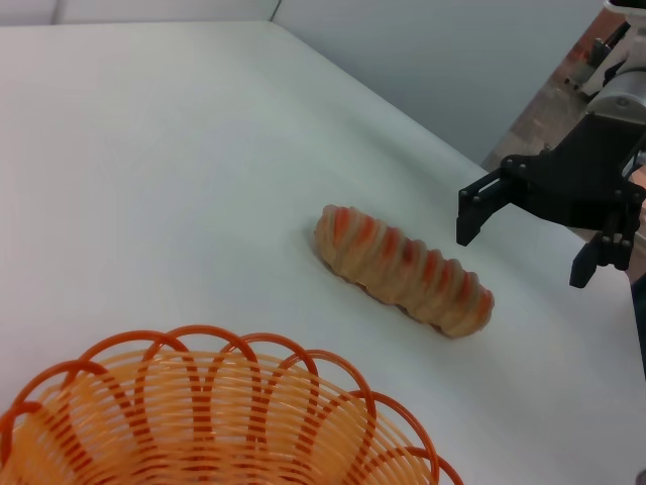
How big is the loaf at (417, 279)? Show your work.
Real size: about 13.3 cm
Edges: (316, 226), (490, 318)
Size in pixels = sqrt((490 - 316)^2 + (318 - 226)^2) = 197 px
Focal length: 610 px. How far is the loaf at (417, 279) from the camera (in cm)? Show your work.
Distance from the camera = focal length * real size / size in pixels = 610 * 13.3 / 197 = 41.2 cm
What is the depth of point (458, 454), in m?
0.340
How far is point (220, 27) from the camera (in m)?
0.694
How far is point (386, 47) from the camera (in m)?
0.811
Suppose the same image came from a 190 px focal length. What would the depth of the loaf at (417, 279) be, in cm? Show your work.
Distance from the camera = focal length * real size / size in pixels = 190 * 13.3 / 197 = 12.8 cm
